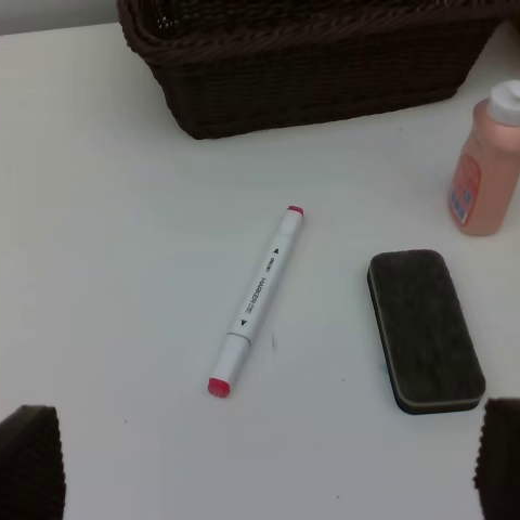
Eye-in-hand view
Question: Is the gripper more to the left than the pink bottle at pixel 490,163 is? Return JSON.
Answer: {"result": true}

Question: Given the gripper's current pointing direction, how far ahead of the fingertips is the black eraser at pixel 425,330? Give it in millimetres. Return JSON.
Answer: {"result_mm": 270}

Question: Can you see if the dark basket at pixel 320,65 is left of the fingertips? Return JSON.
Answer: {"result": false}

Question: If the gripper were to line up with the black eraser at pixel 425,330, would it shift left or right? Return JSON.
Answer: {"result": "right"}

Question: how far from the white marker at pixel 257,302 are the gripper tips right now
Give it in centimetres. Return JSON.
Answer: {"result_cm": 32.4}

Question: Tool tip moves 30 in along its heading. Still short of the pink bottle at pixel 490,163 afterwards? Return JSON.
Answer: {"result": false}

